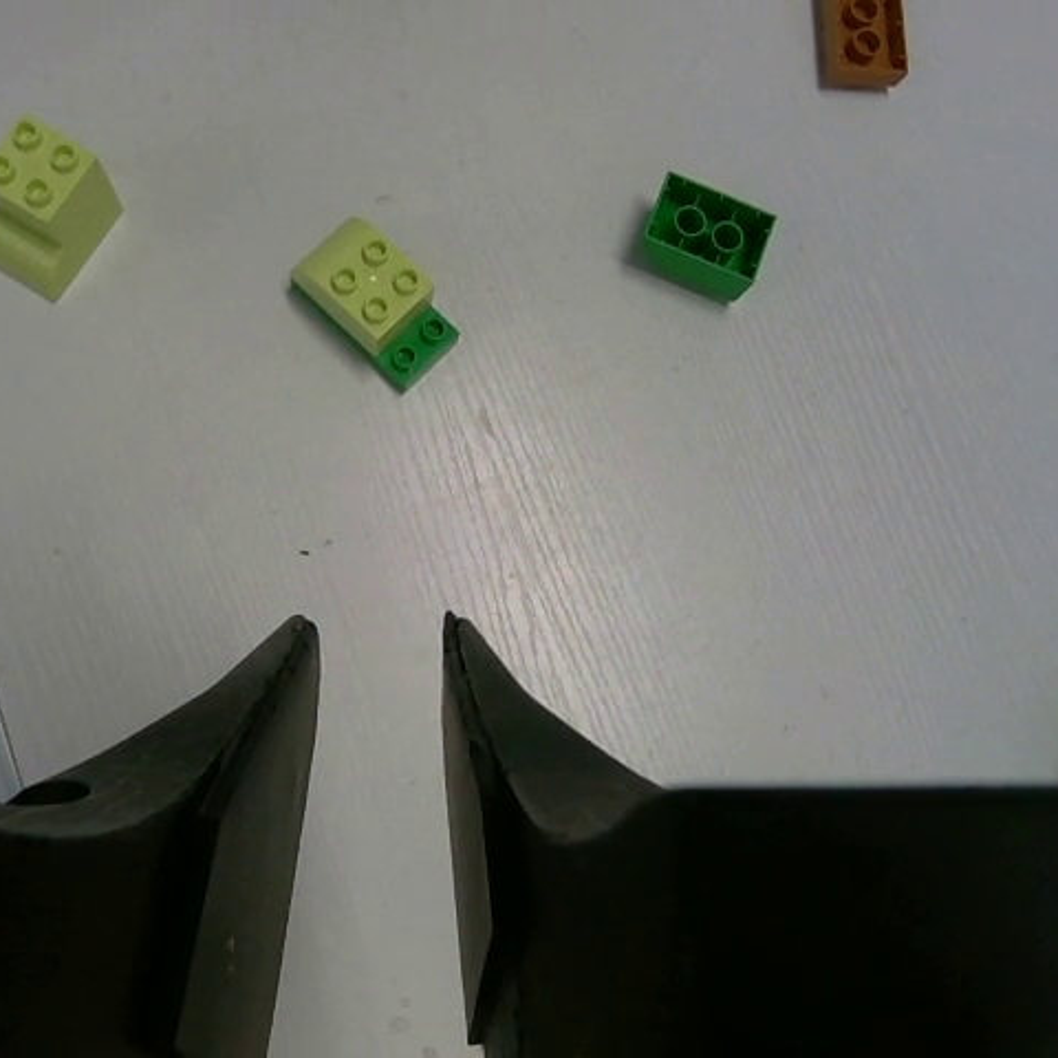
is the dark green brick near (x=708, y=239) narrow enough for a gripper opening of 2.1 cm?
No

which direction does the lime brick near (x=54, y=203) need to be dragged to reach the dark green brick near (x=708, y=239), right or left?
Right

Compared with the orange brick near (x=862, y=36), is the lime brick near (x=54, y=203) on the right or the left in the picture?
Left

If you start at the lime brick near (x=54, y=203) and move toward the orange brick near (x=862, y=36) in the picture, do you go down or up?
Up

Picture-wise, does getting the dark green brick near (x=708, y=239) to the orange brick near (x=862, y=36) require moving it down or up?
Up

